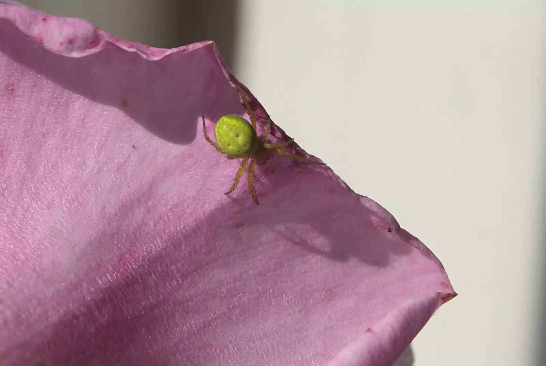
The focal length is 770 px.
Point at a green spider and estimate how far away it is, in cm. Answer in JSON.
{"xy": [247, 144], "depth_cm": 7.3}
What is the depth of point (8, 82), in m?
0.066
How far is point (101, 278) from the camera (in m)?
0.066
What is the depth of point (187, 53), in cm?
6.2
